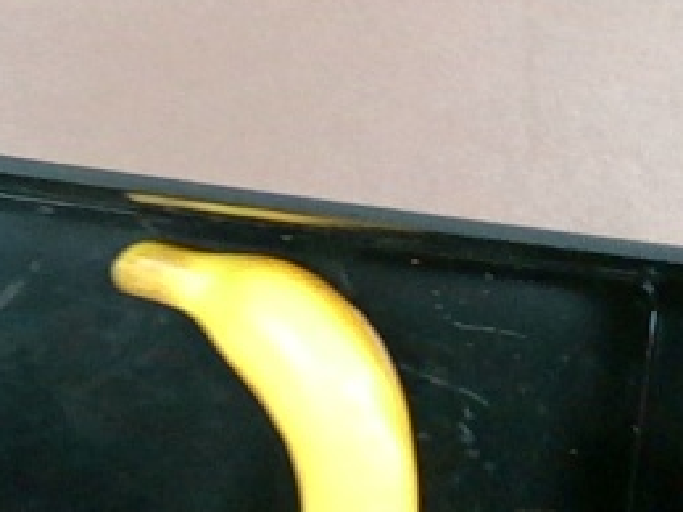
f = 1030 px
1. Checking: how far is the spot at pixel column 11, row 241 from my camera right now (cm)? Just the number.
31.8
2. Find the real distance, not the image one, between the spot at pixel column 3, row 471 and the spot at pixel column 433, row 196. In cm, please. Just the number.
16.2
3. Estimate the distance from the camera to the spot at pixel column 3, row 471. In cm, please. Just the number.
32.2
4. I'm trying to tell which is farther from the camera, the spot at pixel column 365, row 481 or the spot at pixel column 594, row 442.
spot at pixel column 594, row 442
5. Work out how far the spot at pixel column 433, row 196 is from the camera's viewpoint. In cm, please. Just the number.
33.0
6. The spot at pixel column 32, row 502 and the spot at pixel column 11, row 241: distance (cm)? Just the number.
8.3
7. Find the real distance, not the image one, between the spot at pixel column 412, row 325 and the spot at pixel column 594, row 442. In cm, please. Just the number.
7.0
